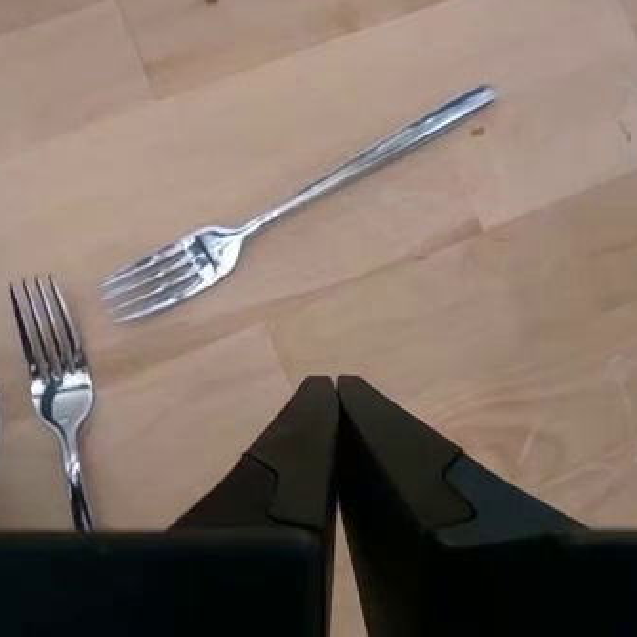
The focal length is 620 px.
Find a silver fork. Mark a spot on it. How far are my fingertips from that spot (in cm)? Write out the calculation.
Where the fingertips would meet: at (327, 407), depth ≈ 11.0 cm
Silver fork: at (161, 281), depth ≈ 22.6 cm
Forward = object depth - fingertip depth = 22.6 - 11.0 = 11.6 cm
Right of the fingertips ≈ -5.0 cm
Down from the fingertips ≈ -2.6 cm
Distance = √(forward² + right² + down²) = √(11.6² + (-5.0)² + (-2.6)²) = 12.9 cm
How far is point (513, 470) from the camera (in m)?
0.226
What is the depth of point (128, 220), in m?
0.230
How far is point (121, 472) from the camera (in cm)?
21.7
